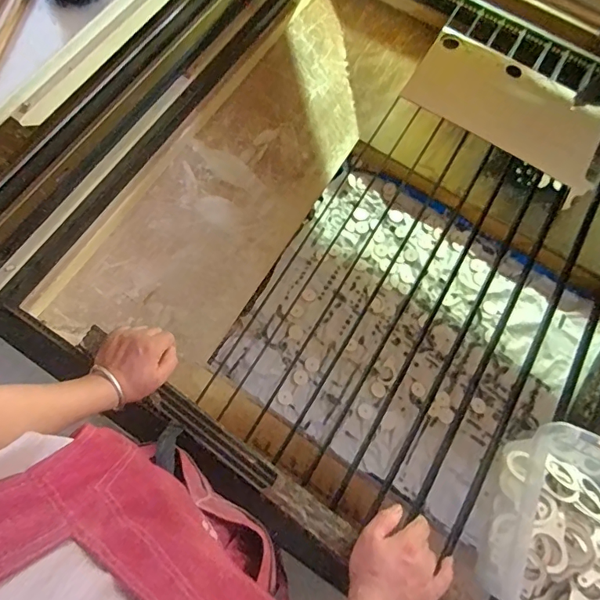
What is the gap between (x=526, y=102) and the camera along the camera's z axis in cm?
91.6

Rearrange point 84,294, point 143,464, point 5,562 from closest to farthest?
point 5,562 < point 143,464 < point 84,294

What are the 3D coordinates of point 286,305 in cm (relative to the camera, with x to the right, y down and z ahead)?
(-3.5, 0.9, 99.5)

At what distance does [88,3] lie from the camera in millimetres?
474

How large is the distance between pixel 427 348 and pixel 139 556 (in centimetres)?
84.1

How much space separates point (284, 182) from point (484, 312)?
1.768 feet

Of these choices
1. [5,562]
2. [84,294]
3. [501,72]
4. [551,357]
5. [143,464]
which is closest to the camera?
[5,562]

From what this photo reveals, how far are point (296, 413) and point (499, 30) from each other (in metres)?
0.915

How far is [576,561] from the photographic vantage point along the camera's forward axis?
60.9 centimetres

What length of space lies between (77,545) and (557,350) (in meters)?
1.078

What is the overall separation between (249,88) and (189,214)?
302 mm

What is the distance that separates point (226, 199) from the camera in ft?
2.934

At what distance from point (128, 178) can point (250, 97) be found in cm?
33.1

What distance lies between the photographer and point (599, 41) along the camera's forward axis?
2.638 feet

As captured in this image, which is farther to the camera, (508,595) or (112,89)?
(112,89)

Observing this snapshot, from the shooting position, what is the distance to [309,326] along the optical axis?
101.4 centimetres

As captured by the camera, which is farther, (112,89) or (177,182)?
(177,182)

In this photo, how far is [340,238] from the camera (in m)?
1.067

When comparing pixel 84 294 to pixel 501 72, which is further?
pixel 501 72

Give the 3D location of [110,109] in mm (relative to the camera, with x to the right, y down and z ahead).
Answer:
(-304, -304, 653)

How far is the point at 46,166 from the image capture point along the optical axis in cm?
59.9

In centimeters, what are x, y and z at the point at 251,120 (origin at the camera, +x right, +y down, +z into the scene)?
(-10.6, -38.5, 90.8)

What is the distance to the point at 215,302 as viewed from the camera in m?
0.888
